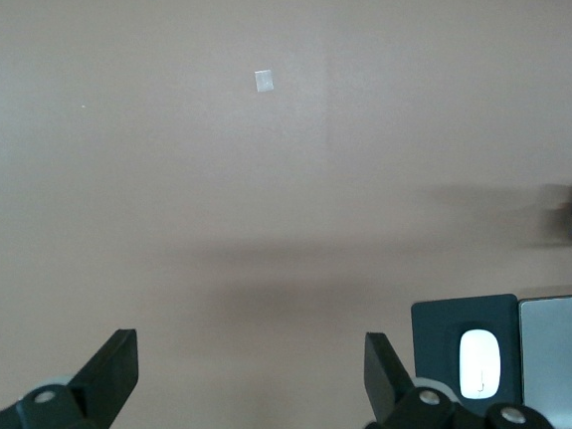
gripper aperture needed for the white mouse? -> Approximately 5.8 cm
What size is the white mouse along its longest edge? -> Approximately 10.9 cm
